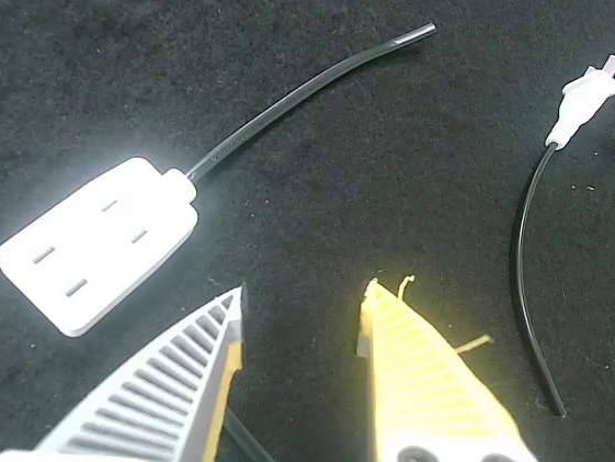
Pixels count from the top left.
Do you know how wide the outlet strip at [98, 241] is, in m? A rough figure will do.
My estimate is 0.03 m.
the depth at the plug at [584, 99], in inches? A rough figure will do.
About 9 in from the camera.
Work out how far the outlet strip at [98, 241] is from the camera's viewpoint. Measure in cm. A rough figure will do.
About 13 cm from the camera.
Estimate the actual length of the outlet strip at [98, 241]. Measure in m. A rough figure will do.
I make the outlet strip at [98, 241] about 0.05 m.
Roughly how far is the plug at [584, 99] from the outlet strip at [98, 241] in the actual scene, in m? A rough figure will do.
Close to 0.23 m.
